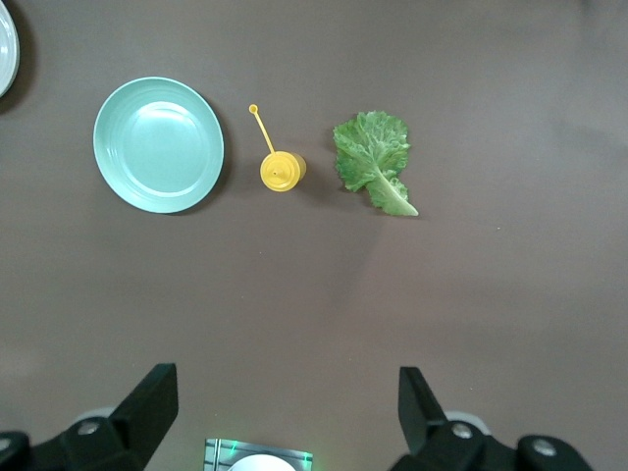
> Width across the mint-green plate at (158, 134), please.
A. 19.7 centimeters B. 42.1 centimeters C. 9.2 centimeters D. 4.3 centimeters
A.
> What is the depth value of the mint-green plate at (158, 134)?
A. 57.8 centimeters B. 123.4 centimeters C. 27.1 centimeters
A.
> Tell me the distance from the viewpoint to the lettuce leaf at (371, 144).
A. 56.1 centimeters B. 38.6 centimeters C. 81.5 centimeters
A.
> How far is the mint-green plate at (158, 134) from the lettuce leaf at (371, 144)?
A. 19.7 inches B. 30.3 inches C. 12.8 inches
C.
